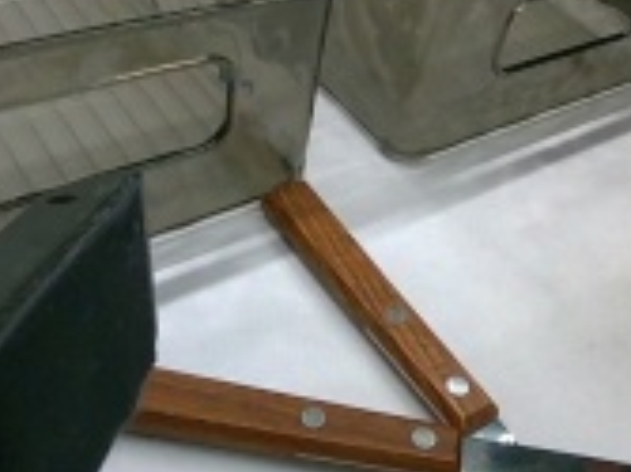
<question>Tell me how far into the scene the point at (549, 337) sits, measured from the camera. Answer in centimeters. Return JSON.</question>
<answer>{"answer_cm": 24.3}</answer>
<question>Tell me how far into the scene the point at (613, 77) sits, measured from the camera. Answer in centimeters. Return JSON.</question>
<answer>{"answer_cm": 33.4}</answer>
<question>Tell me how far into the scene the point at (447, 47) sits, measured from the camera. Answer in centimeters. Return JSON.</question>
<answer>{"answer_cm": 25.9}</answer>
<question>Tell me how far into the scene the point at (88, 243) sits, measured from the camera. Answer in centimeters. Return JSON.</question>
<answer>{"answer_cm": 7.3}</answer>
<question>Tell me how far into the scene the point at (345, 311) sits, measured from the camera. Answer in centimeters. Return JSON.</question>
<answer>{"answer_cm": 24.3}</answer>
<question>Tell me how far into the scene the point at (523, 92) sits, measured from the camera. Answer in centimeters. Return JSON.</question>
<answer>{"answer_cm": 30.2}</answer>
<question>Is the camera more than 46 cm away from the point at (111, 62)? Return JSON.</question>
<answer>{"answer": false}</answer>
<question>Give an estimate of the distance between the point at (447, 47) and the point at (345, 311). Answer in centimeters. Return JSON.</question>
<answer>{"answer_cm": 9.1}</answer>
